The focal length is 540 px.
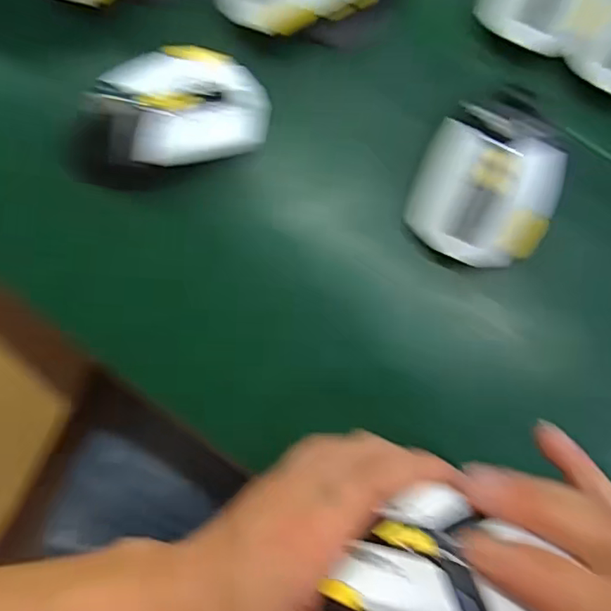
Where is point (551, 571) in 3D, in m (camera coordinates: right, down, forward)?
(0.087, 0.095, 0.201)

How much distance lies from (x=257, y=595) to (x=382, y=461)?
81 millimetres

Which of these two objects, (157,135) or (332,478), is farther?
(157,135)

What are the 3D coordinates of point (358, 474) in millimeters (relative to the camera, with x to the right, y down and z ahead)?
(23, 78, 250)

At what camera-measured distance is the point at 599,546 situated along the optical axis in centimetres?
21.4

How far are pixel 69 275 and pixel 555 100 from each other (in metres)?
0.410

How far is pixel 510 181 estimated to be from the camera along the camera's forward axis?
321mm

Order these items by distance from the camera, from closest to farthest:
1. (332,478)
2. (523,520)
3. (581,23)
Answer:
(523,520) < (332,478) < (581,23)

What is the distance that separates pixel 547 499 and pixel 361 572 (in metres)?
0.081

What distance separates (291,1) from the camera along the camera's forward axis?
0.330 meters

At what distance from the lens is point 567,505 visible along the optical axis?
22.0cm

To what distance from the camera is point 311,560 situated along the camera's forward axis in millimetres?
237

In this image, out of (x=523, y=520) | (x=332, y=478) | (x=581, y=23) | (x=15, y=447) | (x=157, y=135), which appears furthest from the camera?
(x=15, y=447)

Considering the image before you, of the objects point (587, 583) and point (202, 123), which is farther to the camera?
point (202, 123)

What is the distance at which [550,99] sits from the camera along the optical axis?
1.218 feet

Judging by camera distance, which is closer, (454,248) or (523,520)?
(523,520)

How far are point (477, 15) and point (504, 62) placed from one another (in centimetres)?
3.7

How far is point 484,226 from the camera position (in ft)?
1.087

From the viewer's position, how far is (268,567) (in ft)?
0.778

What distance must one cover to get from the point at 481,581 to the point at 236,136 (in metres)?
0.269

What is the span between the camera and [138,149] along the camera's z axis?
1.034 feet

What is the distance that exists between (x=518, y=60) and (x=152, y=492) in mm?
423

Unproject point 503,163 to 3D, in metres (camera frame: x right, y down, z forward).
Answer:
(0.112, -0.081, 0.319)
